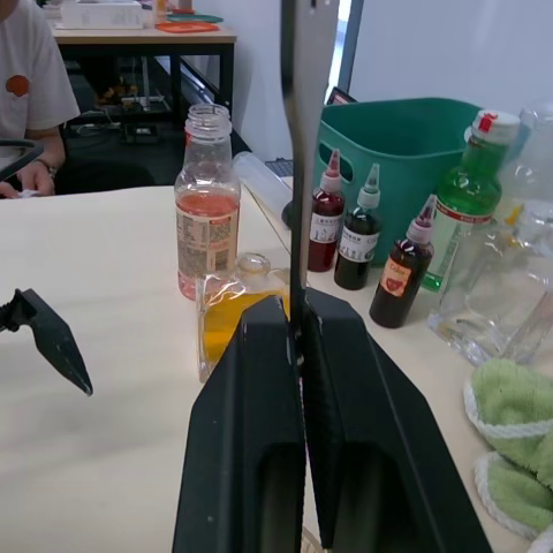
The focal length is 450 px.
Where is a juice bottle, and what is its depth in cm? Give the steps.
Position in the image: (206, 184)
Opposite edges: (177, 203), (239, 200)
Size in the image = √((239 - 177)² + (203 - 200)²) = 62 px
Physical size ≈ 5.9 cm
Depth = focal length · physical size / size in the image = 450 · 5.9 / 62 = 42.8 cm
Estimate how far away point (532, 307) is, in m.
0.388
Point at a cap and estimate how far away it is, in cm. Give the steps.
Position in the image: (495, 127)
Opposite edges: (474, 121), (516, 132)
Size in the image = √((516 - 474)² + (132 - 121)²) = 43 px
Physical size ≈ 4.0 cm
Depth = focal length · physical size / size in the image = 450 · 4.0 / 43 = 41.9 cm
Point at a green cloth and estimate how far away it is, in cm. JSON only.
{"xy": [547, 486], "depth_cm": 30.8}
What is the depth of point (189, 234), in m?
0.440
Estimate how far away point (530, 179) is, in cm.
47.1
